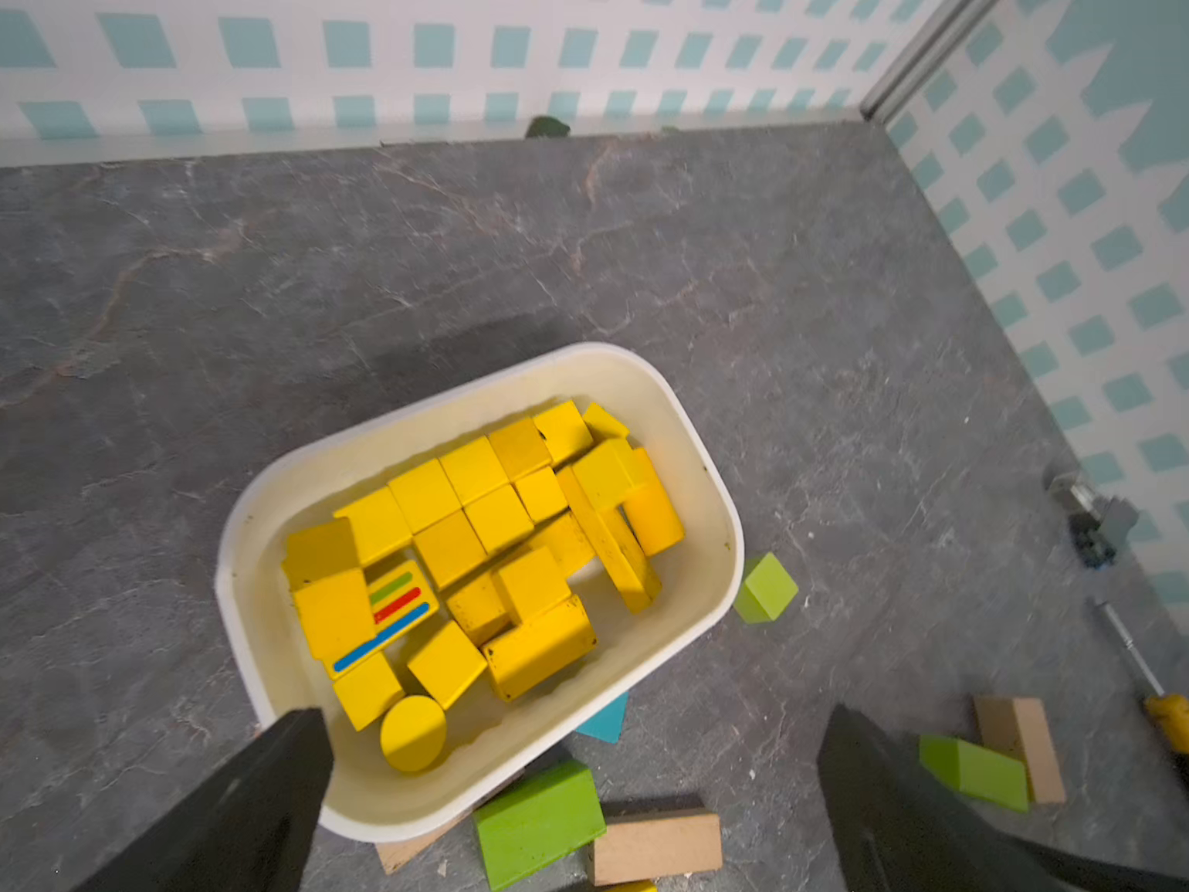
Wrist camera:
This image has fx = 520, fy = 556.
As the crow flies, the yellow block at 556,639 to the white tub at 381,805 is 0.10 meters.
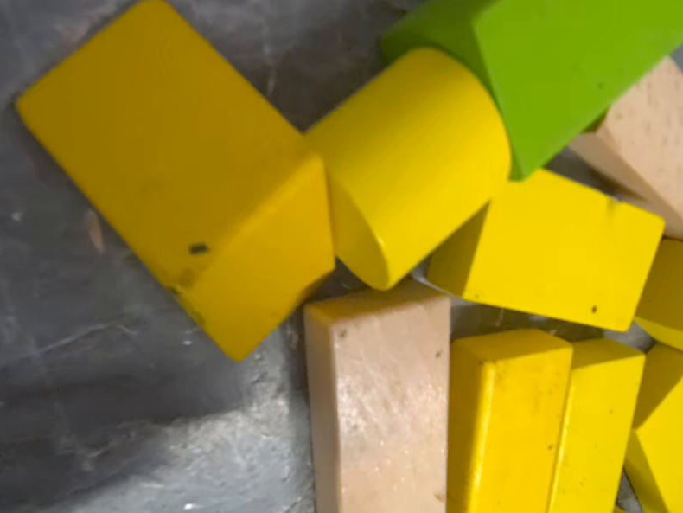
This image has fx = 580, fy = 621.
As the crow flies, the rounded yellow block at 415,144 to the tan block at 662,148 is 0.08 meters.
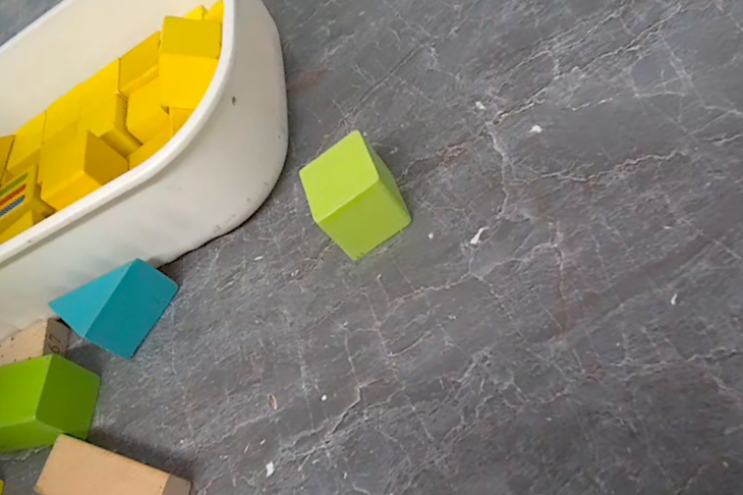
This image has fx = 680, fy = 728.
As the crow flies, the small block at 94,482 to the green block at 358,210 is 0.15 meters.
